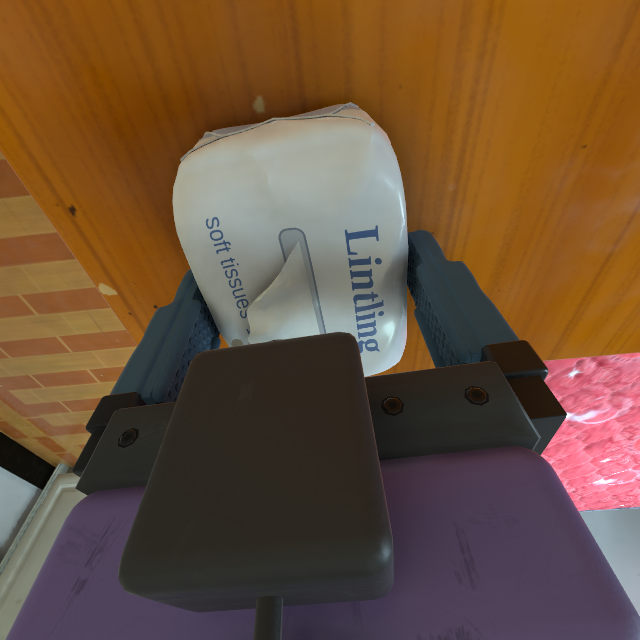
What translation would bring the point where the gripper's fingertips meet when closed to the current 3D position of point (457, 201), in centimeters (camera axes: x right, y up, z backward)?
(7.5, 3.7, -0.3)

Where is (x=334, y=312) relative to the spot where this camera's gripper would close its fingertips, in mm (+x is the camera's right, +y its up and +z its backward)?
(11, -20, 19)

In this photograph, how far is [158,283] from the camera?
186mm

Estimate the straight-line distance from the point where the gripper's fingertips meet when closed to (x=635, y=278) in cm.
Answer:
20.5

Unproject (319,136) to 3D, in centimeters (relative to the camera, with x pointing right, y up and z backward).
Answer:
(0.0, 5.8, -10.0)

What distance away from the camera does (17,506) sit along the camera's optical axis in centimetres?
169.9

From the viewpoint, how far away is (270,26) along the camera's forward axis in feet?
0.374

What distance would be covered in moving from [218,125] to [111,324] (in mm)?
1285

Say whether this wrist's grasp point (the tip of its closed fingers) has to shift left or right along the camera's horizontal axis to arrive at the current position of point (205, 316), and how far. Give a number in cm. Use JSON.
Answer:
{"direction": "left", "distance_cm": 4.6}

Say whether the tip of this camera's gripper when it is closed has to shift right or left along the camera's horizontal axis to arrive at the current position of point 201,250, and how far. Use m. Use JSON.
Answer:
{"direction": "left", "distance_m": 0.038}

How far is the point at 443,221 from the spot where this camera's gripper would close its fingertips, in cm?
7.7

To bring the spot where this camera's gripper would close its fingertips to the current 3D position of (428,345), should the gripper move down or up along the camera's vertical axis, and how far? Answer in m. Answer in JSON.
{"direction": "down", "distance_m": 0.033}

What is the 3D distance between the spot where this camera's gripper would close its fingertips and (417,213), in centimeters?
6.5

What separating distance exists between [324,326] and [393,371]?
0.125 metres

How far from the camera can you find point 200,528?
3.6 cm

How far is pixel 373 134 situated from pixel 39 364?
171.5 cm

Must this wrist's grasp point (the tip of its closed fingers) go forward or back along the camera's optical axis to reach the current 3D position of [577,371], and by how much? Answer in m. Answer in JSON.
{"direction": "forward", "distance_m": 0.567}

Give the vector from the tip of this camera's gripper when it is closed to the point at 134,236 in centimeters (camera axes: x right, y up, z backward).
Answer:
(-9.3, 2.1, -0.9)

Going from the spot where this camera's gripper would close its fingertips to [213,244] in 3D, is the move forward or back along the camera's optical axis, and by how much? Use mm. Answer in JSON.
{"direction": "back", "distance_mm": 42}

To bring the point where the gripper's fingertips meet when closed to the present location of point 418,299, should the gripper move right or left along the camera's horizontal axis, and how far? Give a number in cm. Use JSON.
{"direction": "right", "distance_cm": 4.8}
